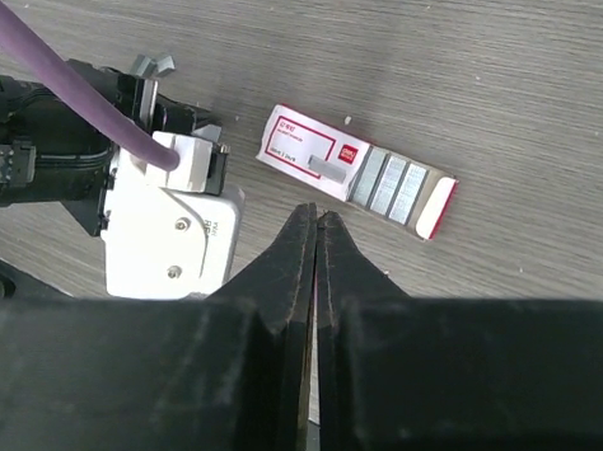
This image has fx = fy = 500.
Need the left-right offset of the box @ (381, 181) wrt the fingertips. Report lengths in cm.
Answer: 3.6cm to the right
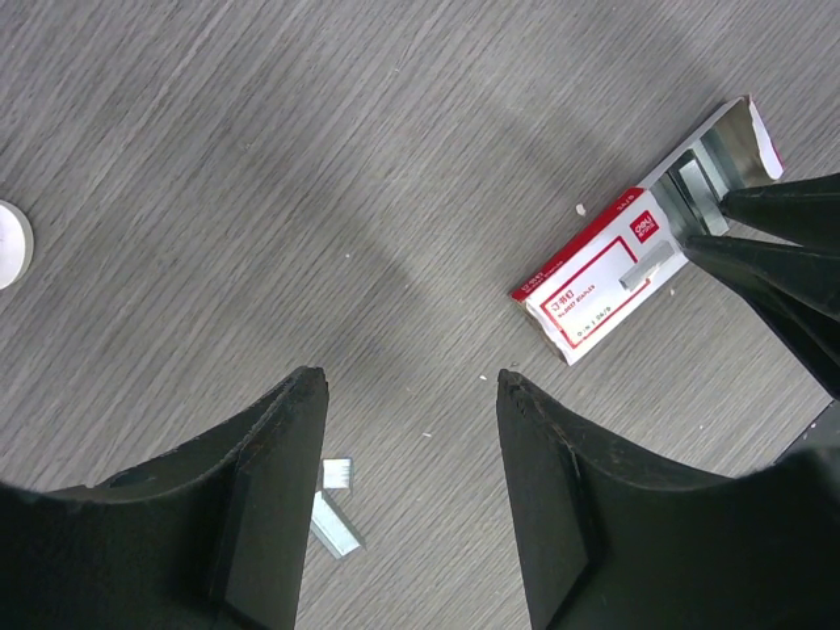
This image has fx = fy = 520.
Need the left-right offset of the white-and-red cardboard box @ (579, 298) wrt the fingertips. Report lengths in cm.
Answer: 6.7cm to the right
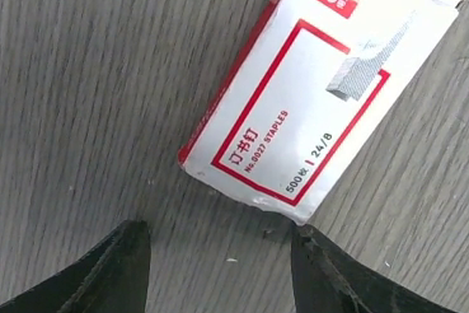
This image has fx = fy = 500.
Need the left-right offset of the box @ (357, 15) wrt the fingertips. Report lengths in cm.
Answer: 3.3cm to the right
